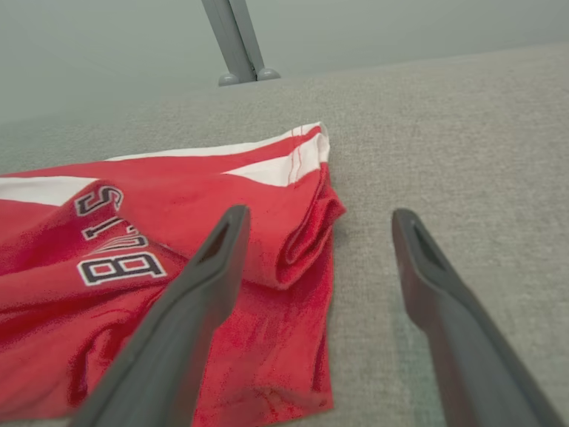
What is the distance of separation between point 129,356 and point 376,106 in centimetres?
20.2

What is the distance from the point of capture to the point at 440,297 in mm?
77

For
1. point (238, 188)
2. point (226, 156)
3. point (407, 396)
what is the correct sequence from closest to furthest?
point (407, 396) < point (238, 188) < point (226, 156)

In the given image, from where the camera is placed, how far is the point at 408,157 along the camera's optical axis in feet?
0.589

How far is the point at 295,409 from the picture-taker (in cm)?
11.2

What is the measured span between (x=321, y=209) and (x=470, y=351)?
75 mm

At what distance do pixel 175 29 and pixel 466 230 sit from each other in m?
0.574

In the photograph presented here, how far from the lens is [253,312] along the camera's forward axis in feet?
0.445

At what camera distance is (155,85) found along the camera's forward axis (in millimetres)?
651

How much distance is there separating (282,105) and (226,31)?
1.240ft

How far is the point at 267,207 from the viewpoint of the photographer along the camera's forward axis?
14.1 centimetres

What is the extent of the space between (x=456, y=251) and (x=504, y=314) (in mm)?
29

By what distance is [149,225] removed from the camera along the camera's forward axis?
5.48 inches

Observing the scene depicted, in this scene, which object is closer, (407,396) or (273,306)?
(407,396)

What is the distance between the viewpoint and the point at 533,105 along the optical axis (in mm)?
189

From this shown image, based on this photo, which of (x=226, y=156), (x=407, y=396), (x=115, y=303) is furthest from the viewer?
(x=226, y=156)

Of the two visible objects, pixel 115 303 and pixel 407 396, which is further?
pixel 115 303

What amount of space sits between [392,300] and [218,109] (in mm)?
205

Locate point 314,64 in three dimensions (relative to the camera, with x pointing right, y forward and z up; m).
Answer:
(0.048, 0.569, 0.239)

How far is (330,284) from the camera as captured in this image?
134 millimetres

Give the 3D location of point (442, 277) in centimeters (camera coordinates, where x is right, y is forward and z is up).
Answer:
(3.6, 8.1, -1.5)

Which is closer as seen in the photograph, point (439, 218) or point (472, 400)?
point (472, 400)

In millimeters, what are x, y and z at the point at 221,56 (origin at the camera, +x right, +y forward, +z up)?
(-102, 590, 256)
